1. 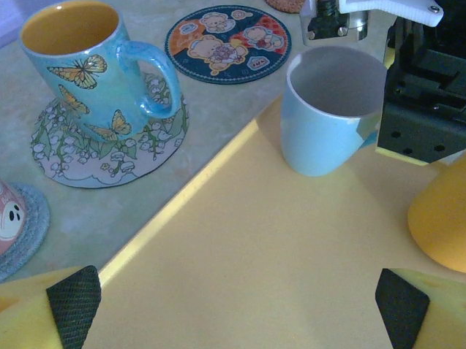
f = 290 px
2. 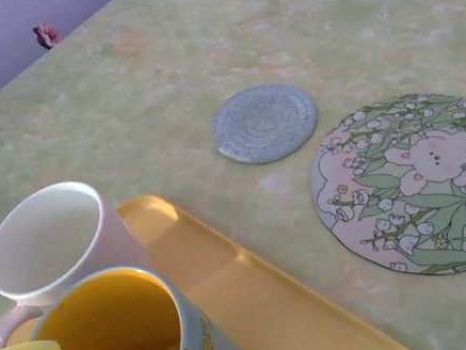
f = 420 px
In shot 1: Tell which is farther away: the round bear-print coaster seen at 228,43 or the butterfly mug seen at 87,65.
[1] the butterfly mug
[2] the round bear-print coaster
[2]
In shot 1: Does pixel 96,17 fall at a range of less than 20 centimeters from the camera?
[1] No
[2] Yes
[1]
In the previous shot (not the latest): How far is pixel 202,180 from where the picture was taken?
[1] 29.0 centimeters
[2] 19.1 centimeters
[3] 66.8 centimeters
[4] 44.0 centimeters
[1]
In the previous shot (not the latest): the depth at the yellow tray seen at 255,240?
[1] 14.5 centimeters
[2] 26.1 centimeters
[2]
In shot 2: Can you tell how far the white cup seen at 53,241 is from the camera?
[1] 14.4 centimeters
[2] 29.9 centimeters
[2]
